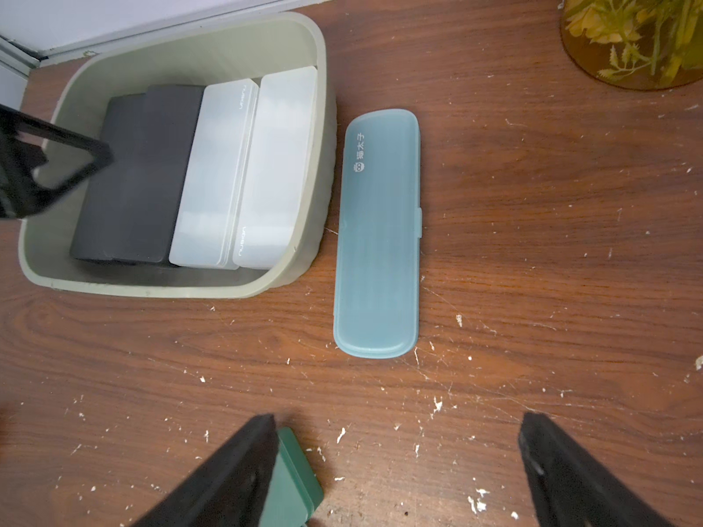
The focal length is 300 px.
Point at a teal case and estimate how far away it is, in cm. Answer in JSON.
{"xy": [378, 233], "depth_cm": 26.7}
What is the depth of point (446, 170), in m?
0.281
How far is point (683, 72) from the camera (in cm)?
23.3
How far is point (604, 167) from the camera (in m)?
0.249
